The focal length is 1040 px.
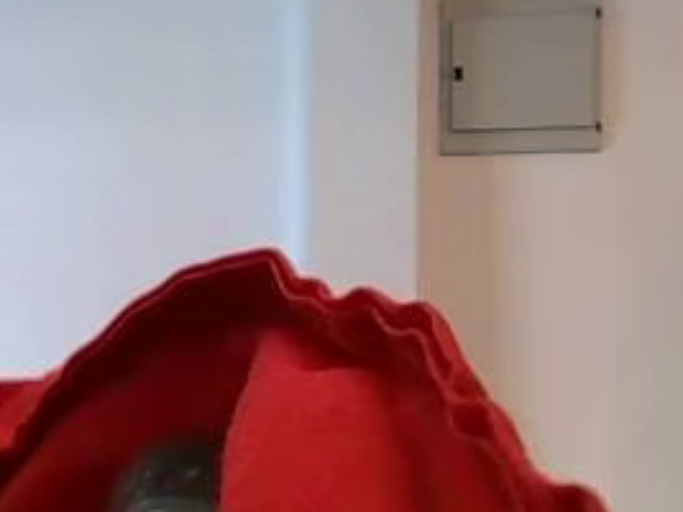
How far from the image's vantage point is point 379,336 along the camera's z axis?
8.6cm

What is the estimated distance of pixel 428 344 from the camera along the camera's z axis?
0.266 ft

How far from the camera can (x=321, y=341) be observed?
88 millimetres

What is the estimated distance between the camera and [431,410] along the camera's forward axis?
3.00 inches
